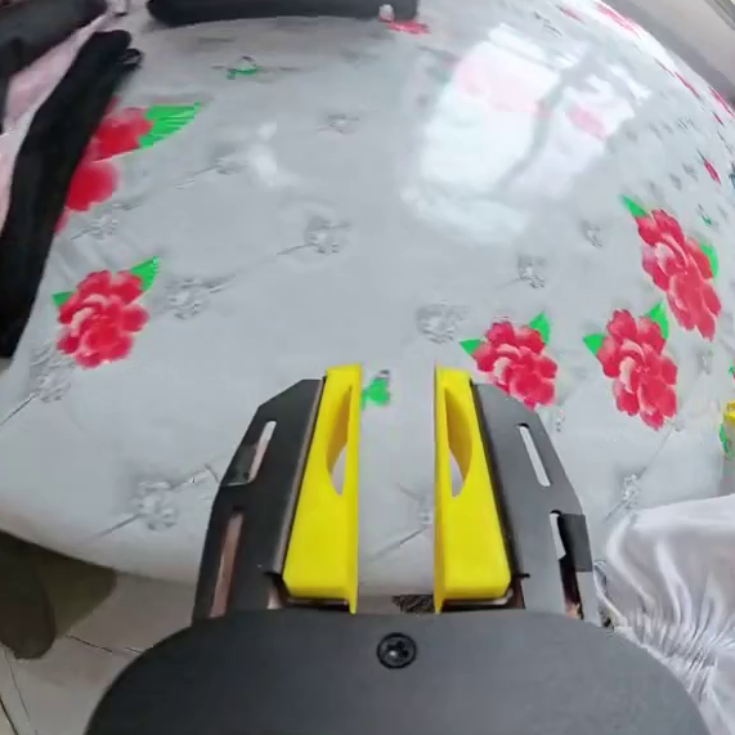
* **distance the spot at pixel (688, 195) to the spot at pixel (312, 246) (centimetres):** 68.1
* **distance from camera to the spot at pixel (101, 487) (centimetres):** 21.3
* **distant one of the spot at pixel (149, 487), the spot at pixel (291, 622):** spot at pixel (149, 487)
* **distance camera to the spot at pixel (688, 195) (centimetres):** 44.7
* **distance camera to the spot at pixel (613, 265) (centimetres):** 34.1
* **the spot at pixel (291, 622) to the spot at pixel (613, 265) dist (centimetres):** 44.0
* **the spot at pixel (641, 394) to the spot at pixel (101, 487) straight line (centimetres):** 48.8
